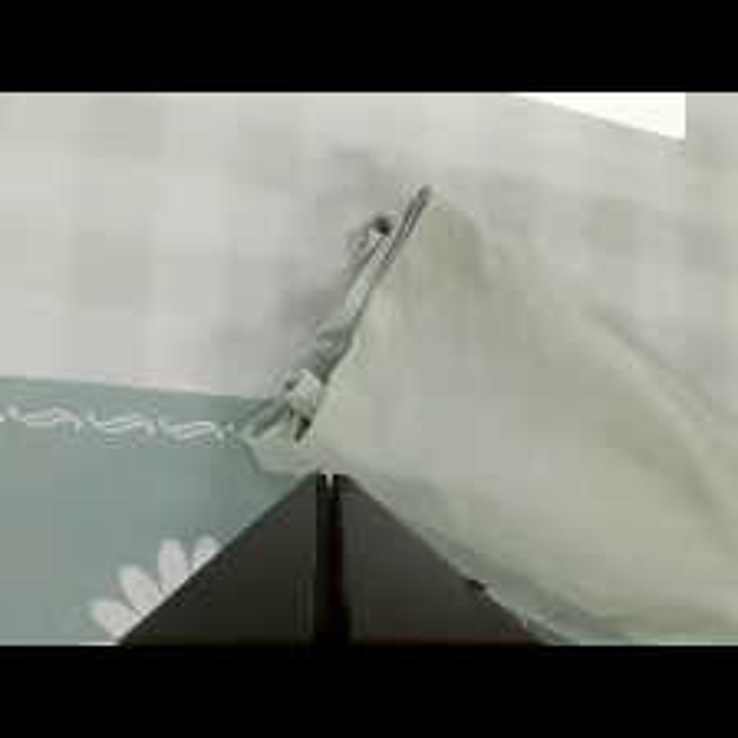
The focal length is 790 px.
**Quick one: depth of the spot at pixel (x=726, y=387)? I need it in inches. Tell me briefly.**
The spot at pixel (x=726, y=387) is at a depth of 21.4 in.

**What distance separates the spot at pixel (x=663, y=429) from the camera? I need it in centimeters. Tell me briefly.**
Relative to the camera, the spot at pixel (x=663, y=429) sits at a depth of 51.6 cm.

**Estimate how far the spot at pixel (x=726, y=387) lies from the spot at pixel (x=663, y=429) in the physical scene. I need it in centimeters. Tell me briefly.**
From the spot at pixel (x=663, y=429) to the spot at pixel (x=726, y=387) it is 6.6 cm.

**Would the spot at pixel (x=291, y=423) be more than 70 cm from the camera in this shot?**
No

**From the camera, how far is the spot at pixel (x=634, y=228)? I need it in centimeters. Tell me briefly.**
In camera coordinates, the spot at pixel (x=634, y=228) has a depth of 53.5 cm.

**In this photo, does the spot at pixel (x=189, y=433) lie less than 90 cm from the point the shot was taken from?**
Yes

